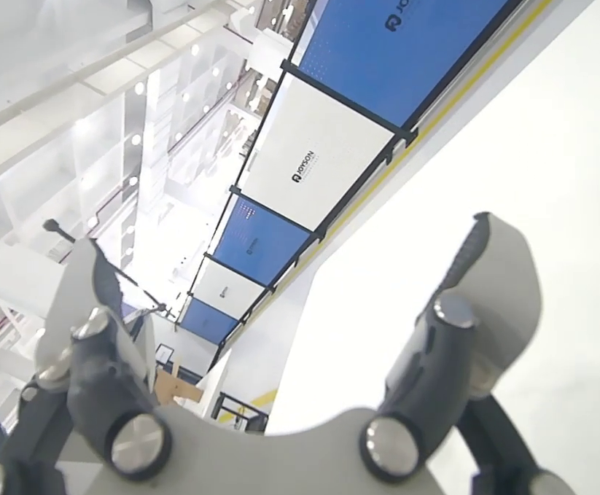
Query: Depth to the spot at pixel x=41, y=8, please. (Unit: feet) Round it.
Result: 21 feet
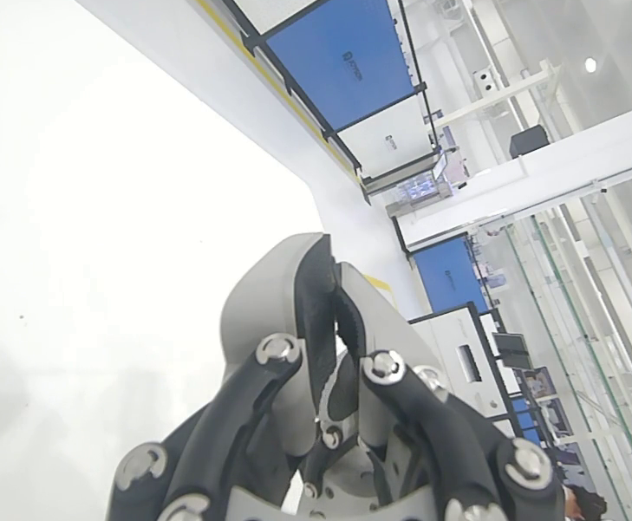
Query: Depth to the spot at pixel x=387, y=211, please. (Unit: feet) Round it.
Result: 14 feet
